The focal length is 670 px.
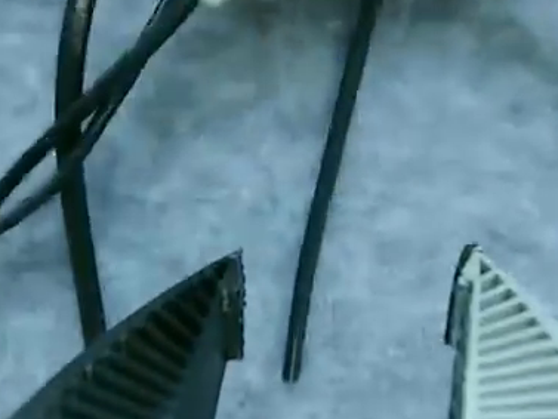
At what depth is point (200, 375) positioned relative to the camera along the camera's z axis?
10.5 centimetres

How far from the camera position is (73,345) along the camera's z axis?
0.156 meters

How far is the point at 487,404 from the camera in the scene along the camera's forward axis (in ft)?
0.292

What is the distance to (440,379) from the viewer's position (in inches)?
5.64

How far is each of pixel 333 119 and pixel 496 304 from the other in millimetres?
53

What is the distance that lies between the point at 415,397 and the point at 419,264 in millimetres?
28

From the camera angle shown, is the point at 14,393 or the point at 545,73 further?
the point at 14,393

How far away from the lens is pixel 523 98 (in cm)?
13.8

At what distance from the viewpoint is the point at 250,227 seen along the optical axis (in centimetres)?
14.8

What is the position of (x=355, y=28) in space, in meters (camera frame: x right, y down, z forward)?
(0.016, -0.038, 0.140)

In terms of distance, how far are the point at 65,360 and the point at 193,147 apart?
2.25 inches

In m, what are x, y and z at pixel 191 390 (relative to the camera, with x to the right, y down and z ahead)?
(-0.013, 0.026, 0.100)

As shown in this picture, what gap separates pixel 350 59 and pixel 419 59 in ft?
0.048

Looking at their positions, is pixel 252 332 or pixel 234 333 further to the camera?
pixel 252 332

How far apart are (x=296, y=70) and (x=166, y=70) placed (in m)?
0.029

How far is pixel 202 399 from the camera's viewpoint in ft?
0.347

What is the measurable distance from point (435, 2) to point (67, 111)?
8.0cm

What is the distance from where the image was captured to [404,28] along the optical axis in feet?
0.460

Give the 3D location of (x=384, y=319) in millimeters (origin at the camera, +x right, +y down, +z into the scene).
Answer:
(22, 23, 144)

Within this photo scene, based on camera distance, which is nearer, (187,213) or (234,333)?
(234,333)

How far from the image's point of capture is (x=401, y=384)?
14.4cm
